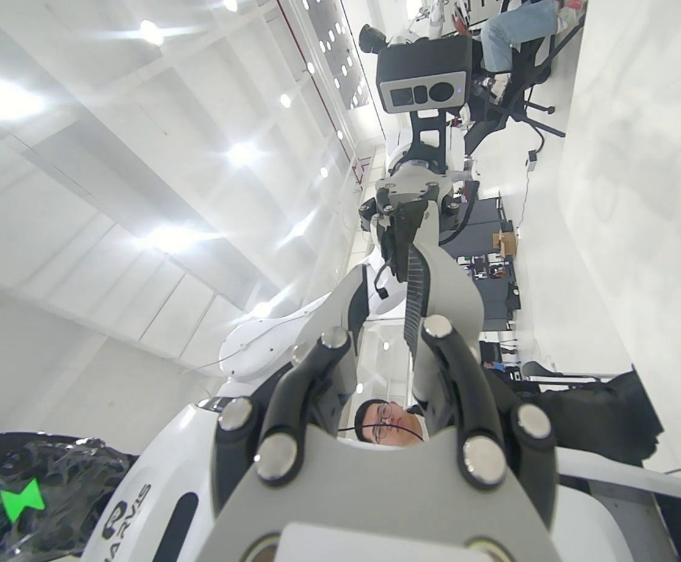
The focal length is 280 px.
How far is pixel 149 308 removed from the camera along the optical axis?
13.277ft

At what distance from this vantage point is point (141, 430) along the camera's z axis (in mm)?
4092

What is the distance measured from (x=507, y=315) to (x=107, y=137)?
6092 mm

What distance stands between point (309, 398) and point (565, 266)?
111.58 inches

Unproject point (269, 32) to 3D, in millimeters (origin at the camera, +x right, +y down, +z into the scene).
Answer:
(-1190, -4340, 4722)

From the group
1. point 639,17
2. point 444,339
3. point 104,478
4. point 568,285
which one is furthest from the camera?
point 568,285

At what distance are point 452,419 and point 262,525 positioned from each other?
1.80 inches

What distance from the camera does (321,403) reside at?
7.9 cm

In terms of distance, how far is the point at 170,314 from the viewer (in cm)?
421.7

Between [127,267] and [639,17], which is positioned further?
[127,267]

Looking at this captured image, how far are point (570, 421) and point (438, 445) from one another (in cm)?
100.6

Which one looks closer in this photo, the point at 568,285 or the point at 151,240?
the point at 568,285

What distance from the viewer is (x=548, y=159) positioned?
2.191 m

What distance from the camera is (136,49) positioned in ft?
11.542

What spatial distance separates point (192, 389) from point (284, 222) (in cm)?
298.5

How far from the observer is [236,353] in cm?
55.1

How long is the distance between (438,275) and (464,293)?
0.45 inches

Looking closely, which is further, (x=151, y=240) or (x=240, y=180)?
(x=240, y=180)

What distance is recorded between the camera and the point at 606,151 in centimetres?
21.0

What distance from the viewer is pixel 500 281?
13.487 feet

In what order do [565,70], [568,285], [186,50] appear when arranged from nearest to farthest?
[565,70] < [568,285] < [186,50]

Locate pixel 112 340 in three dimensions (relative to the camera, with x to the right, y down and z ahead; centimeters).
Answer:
(-272.2, 69.6, 388.5)

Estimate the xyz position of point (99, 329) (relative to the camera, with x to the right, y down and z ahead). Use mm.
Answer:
(-2757, 539, 3746)
